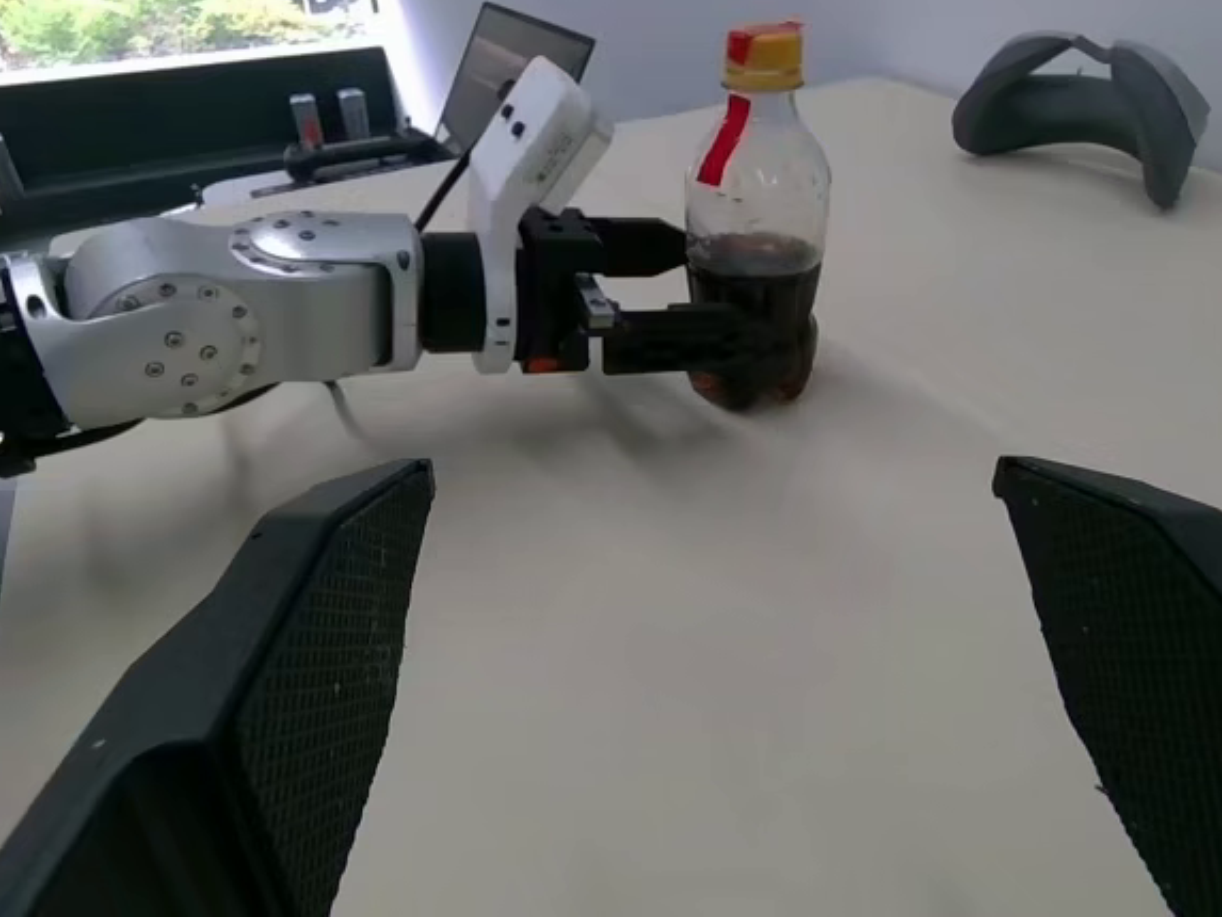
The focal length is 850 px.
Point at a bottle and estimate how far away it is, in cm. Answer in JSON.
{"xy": [758, 192], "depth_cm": 32.7}
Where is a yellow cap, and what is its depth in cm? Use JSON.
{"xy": [762, 54], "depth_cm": 30.5}
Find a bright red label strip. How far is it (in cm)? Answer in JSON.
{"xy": [738, 107], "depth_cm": 32.2}
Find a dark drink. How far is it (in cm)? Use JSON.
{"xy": [766, 276], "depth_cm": 34.0}
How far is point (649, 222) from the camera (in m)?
0.384
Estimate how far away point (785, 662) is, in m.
0.265
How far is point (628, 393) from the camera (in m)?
0.393
